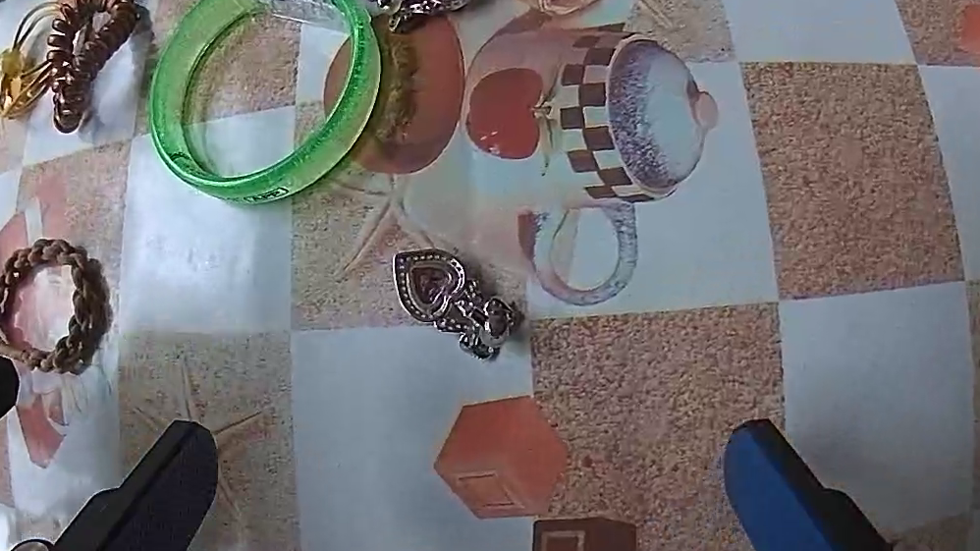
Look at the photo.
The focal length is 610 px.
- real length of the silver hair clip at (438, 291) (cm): 3
